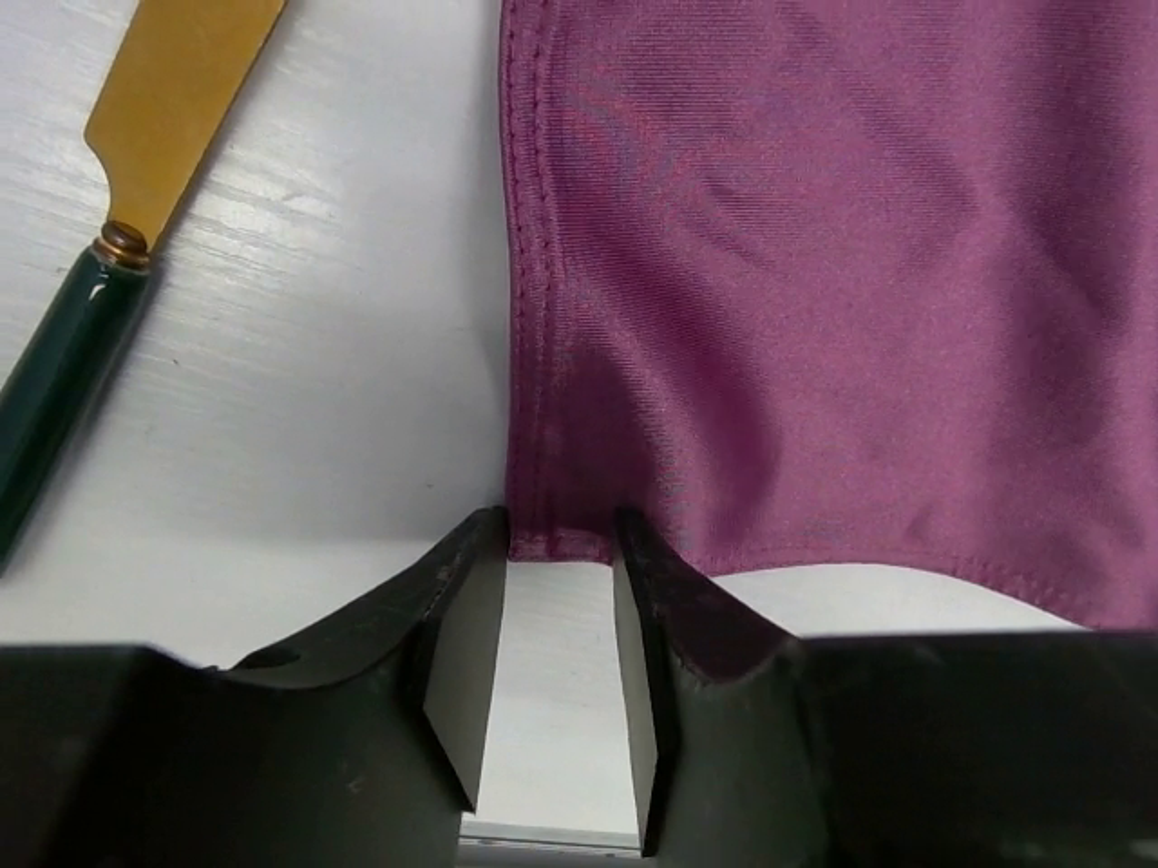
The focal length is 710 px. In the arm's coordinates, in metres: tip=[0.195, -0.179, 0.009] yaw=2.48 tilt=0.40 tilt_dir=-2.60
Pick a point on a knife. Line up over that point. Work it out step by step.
Knife: at (187, 55)
Spot straight below the gripper: (556, 521)
Gap right in the image ≈ -0.051 m
Gap up in the image ≈ 0.086 m
Image right, in the arm's axes = (cos(yaw), sin(yaw)) = (cos(2.48), sin(2.48)) = (-0.789, 0.614)
Image up, in the arm's axes = (-sin(yaw), cos(yaw)) = (-0.614, -0.789)
Move = gap right × image right + gap up × image up = -0.051 × (-0.789, 0.614) + 0.086 × (-0.614, -0.789) = (-0.013, -0.099) m
Target = tip + move = (0.195, -0.179) + (-0.013, -0.099) = (0.182, -0.278) m
Distance to move = √((-0.013)² + (-0.099)²) = 0.100 m
Lined up before moving (within 0.02 m)? 0.100 ≥ 0.02, so no
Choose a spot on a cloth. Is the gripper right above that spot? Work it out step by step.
Cloth: at (835, 243)
Spot straight below the gripper: (556, 521)
Gap right in the image ≈ 0.051 m
Gap up in the image ≈ 0.056 m
Image right, in the arm's axes = (cos(yaw), sin(yaw)) = (cos(2.48), sin(2.48)) = (-0.789, 0.614)
Image up, in the arm's axes = (-sin(yaw), cos(yaw)) = (-0.614, -0.789)
Move = gap right × image right + gap up × image up = 0.051 × (-0.789, 0.614) + 0.056 × (-0.614, -0.789) = (-0.075, -0.013) m
Target = tip + move = (0.195, -0.179) + (-0.075, -0.013) = (0.120, -0.192) m
Distance to move = √((-0.075)² + (-0.013)²) = 0.076 m
Lined up (within 0.02 m)? 0.076 ≥ 0.02, so no
